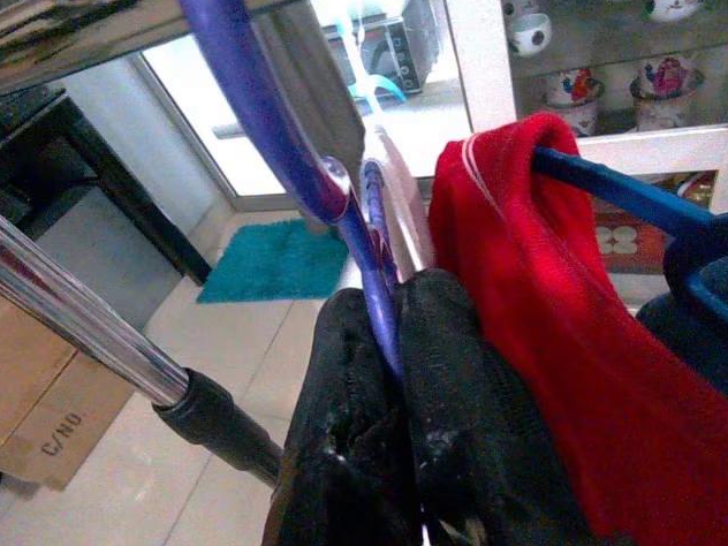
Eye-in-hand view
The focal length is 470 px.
[request] How far would I have to move to get from the point at (x=619, y=339) to the point at (x=541, y=289) in a straight line in cm? Format: JSON
[reply] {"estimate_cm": 2.0}
[request] How far would I have to move to get from the point at (x=561, y=321) to the point at (x=70, y=133) in a straight line in cm? Format: JSON
[reply] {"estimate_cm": 134.4}
[request] How far would I have to move to get from the point at (x=31, y=268) to the point at (x=46, y=485) in a straight line in cm? Format: JSON
[reply] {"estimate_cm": 127.5}
[request] How far is the point at (x=31, y=268) from me, looking through this camera in cm? Format: JSON
[reply] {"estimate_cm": 17.7}
